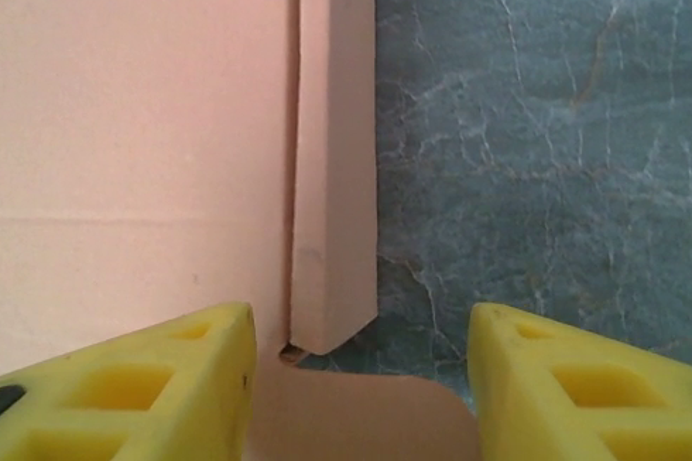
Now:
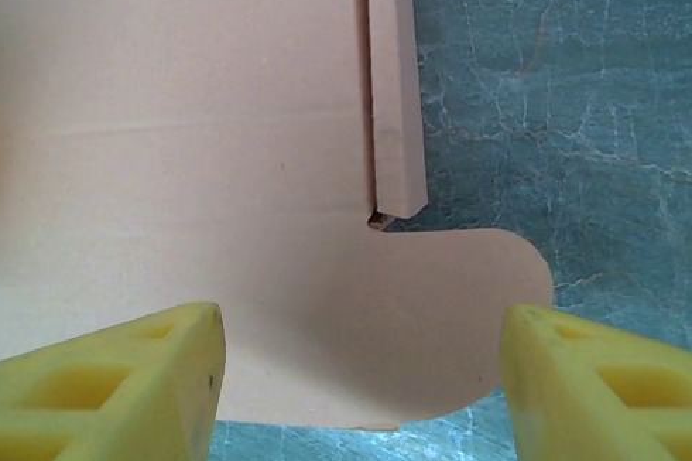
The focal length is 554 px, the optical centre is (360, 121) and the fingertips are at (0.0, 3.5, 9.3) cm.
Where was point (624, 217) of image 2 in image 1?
out of view
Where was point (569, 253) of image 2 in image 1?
[638, 316]
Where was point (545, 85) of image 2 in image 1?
[604, 116]
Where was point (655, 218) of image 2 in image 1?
out of view
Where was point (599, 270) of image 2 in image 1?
[676, 338]
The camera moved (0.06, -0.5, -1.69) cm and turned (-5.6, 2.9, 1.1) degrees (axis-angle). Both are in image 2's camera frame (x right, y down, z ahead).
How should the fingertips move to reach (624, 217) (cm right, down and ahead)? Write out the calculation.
In image 1: out of view, so can't triangulate
Depth by eye: about 13.7 cm
Right of the camera = (x - centre x) * depth / focal length = (624 - 360) * 13.7 / 554 = 6.5 cm
Down from the camera = (y - centre y) * depth / focal length = (217 - 121) * 13.7 / 554 = 2.4 cm
From the fingertips = (right, down, depth) - fingertips = (6.5, 2.4, 13.7) - (0.0, 3.5, 9.3) = (6.5, -1.1, 4.4) cm
Between the fingers? no
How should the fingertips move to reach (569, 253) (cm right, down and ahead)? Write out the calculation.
In image 1: (638, 316)
Lens distortion: small
Without the rotation = (638, 316) rotated by (5.6, -2.9, -1.1) degrees = (600, 248)
Shift in x = 600 - 569 = 31 px
Pixels from centre = 600 - 360 = 240 px
Depth = (focal length * move right - pixels from centre * move ahead) / shift = (554 * 0.06 - 240 * (-1.69)) / 31 = (33.24 - (-405.6)) / 31 = 438.84 / 31 = 14.2 cm
Right of the camera = (x - centre x) * depth / focal length = (569 - 360) * 14.2 / 554 = 5.4 cm
Down from the camera = (y - centre y) * depth / focal length = (253 - 121) * 14.2 / 554 = 3.4 cm
From the fingertips = (right, down, depth) - fingertips = (5.4, 3.4, 14.2) - (0.0, 3.5, 9.3) = (5.4, -0.1, 4.9) cm
Between the fingers? no
